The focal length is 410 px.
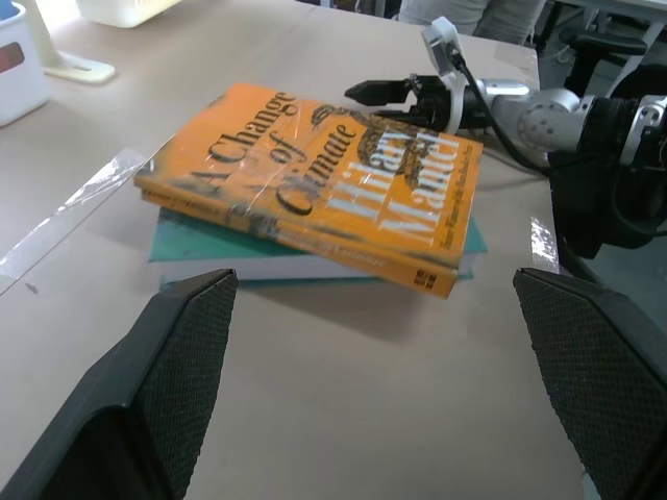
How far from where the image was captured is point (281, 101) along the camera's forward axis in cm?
38.4

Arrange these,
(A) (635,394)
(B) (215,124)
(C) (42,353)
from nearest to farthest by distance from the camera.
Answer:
(A) (635,394) → (C) (42,353) → (B) (215,124)

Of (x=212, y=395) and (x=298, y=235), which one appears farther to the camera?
(x=298, y=235)

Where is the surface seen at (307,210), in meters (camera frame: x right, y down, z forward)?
(-0.018, -0.028, 0.285)

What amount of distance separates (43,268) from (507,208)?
39.8cm

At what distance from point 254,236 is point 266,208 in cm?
2.6

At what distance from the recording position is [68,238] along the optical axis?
0.319 metres

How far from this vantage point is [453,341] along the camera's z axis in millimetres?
293

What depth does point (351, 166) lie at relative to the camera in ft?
1.064

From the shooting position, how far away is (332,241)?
269 mm

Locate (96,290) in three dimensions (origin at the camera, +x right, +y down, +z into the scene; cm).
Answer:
(-16.6, 2.7, 28.4)

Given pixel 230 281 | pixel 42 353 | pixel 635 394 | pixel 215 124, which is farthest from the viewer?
pixel 215 124

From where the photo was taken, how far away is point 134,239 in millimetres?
321

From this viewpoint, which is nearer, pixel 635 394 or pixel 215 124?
pixel 635 394

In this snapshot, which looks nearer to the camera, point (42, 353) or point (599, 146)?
point (42, 353)

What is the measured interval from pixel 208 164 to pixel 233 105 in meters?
0.091

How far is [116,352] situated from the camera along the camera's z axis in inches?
2.51

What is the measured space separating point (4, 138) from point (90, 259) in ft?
0.689

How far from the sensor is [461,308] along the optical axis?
314mm

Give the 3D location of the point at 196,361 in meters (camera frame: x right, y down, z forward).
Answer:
(-0.025, 0.020, 0.075)

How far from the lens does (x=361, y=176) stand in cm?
31.6

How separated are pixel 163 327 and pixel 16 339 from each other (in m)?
0.259

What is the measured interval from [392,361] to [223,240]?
0.145m
